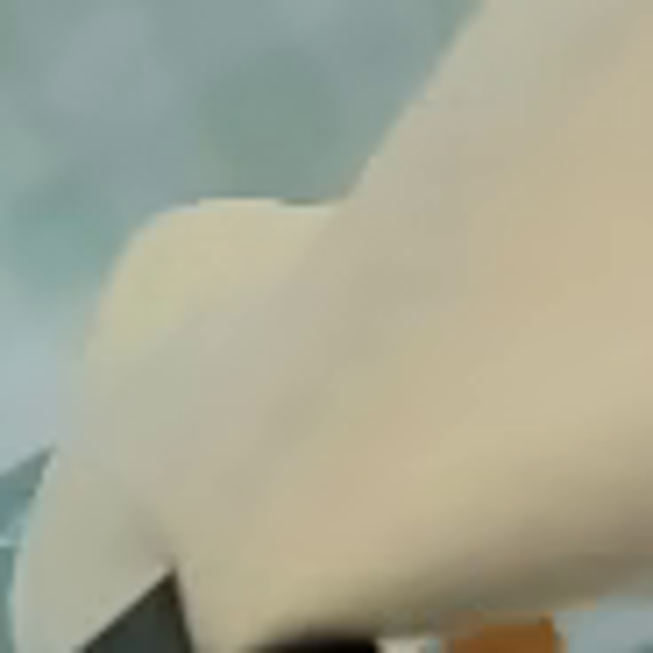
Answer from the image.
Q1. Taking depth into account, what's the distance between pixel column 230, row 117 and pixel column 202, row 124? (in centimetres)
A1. 1.0

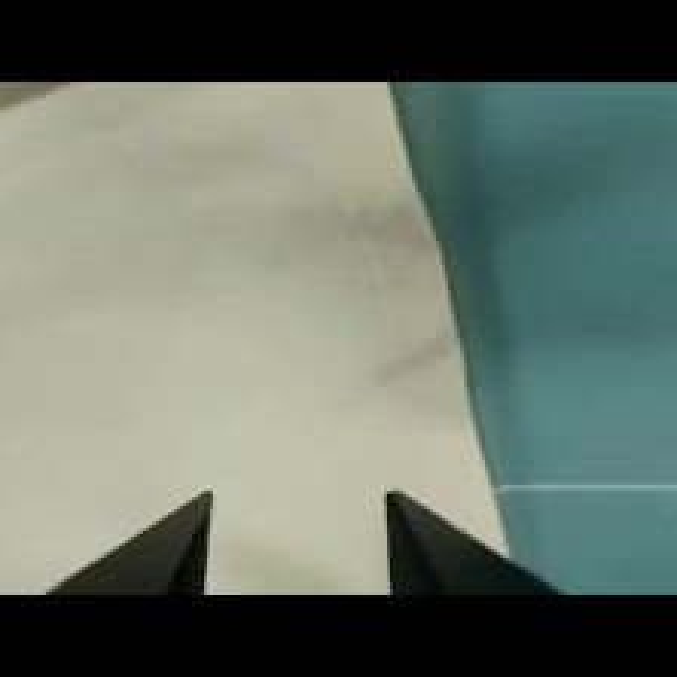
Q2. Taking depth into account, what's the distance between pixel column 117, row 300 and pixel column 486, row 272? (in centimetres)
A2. 12.6

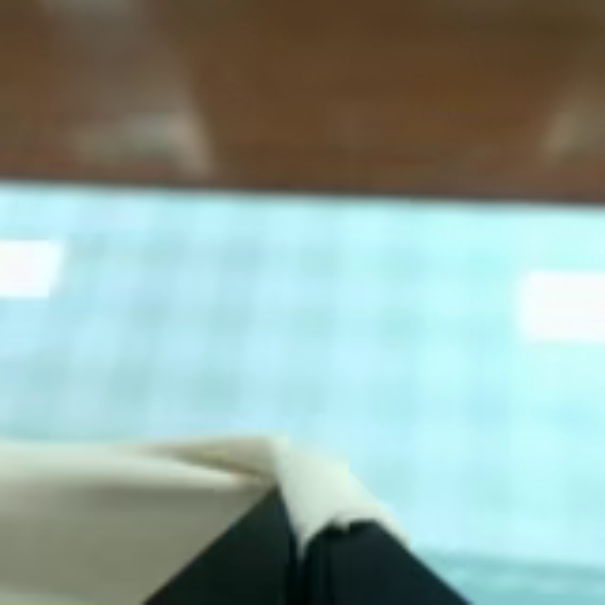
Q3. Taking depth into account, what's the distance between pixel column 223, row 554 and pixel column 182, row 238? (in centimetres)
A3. 66.8

